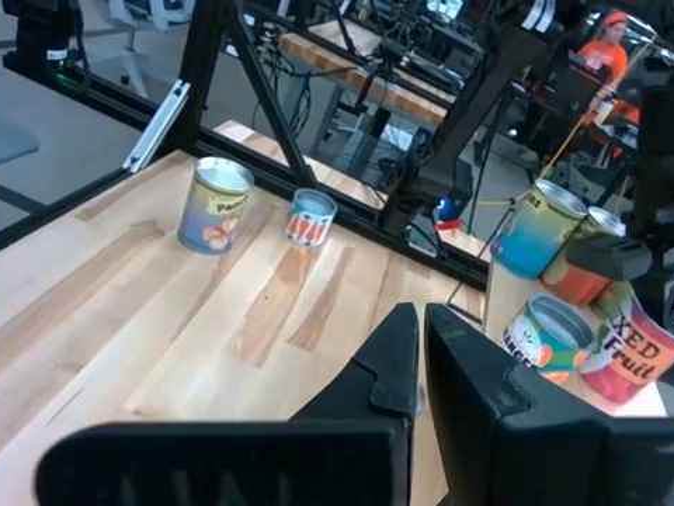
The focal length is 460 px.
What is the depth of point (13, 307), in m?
0.397
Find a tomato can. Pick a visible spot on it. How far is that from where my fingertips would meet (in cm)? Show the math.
Where the fingertips would meet: at (429, 331), depth ~ 10.9 cm
Tomato can: at (546, 338), depth ~ 34.8 cm
Ahead = object depth - fingertip depth = 34.8 - 10.9 = 23.9 cm
Right of the fingertips ~ 11.2 cm
Down from the fingertips ~ 4.6 cm
Straight-line distance = sqrt(ahead**2 + right**2 + down**2) = sqrt(23.9**2 + 11.2**2 + 4.6**2) = 26.8 cm
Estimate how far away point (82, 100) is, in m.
0.699
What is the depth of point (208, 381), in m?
0.423
